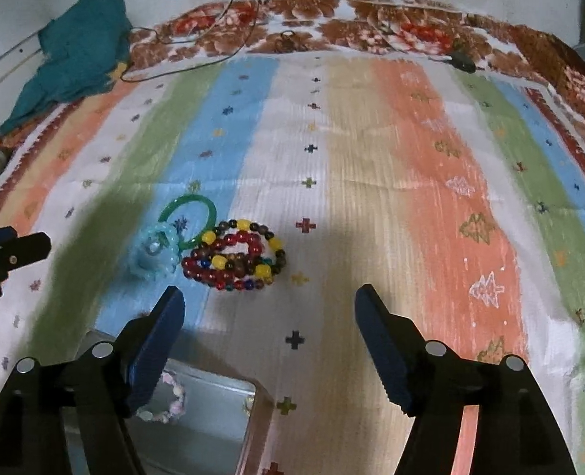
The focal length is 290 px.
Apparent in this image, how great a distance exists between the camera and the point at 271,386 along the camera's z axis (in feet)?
0.702

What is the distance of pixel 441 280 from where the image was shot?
25.3 centimetres

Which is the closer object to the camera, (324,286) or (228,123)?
(324,286)

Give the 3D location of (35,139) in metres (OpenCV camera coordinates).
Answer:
(-0.643, -0.238, 0.494)

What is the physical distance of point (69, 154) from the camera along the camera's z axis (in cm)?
42.1

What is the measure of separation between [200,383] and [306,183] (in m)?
0.233

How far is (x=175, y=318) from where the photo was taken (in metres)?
0.104

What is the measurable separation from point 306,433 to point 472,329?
168mm

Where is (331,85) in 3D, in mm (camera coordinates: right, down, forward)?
(72, -268, 467)

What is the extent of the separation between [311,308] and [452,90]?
19.25 inches

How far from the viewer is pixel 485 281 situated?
0.246 metres

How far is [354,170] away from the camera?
33.5cm

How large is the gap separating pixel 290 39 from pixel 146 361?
2.455 feet

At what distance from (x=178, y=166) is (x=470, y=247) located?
37.2 centimetres

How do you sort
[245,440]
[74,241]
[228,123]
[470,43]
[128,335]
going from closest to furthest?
[128,335] → [245,440] → [74,241] → [228,123] → [470,43]

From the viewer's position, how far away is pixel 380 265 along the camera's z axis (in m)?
0.265

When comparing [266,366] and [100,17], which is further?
[100,17]

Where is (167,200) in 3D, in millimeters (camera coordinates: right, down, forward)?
(-153, -45, 338)

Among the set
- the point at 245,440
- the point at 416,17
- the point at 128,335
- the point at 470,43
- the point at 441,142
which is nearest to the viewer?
the point at 128,335

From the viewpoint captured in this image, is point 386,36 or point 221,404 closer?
point 221,404

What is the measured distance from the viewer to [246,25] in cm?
67.2

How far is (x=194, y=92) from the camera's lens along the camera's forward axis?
492 millimetres

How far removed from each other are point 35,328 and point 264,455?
28.3 centimetres
